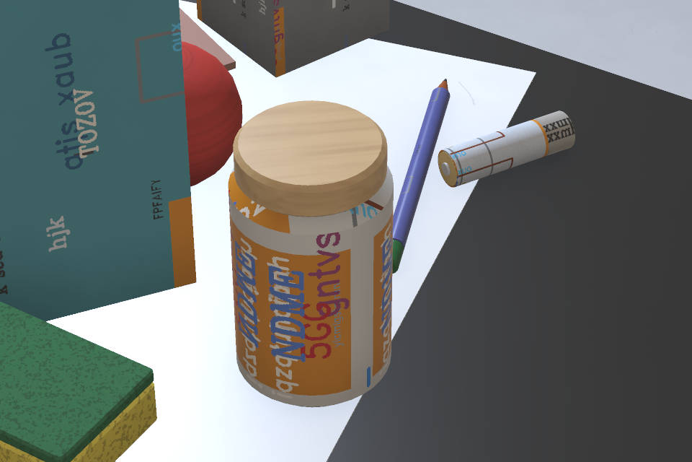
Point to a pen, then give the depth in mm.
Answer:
(418,170), 947 mm

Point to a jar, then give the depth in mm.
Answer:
(311, 253), 778 mm

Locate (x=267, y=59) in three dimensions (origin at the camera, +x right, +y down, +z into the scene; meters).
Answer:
(-0.039, -0.085, 1.021)

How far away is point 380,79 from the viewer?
102.1 centimetres

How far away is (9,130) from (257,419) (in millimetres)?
153

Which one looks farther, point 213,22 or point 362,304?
point 213,22

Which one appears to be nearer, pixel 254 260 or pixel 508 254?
pixel 254 260

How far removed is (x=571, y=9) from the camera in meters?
2.588

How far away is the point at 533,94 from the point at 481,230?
11.3cm

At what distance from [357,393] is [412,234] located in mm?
117

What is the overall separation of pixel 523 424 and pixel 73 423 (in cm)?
18.1

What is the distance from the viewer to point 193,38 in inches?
41.06

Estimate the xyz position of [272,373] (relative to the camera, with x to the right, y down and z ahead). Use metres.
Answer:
(-0.029, 0.057, 0.822)

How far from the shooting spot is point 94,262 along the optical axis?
86.8cm

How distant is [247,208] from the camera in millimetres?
782

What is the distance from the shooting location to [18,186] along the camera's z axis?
0.830 m

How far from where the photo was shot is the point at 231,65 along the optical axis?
40.42 inches

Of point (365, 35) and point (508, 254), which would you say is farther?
point (365, 35)

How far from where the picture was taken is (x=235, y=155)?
2.562 ft
